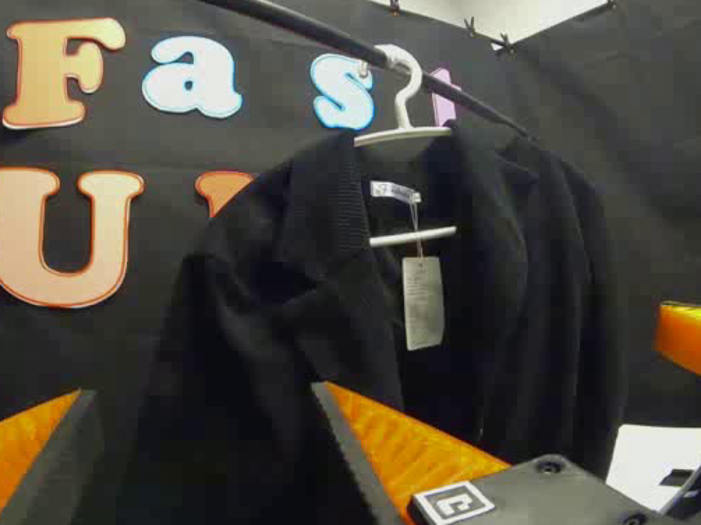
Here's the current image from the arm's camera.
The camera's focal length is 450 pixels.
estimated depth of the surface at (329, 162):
36cm
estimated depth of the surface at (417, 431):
13cm
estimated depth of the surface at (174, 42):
86cm
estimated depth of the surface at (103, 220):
79cm
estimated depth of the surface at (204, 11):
92cm
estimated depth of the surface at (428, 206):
42cm
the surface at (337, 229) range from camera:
35cm
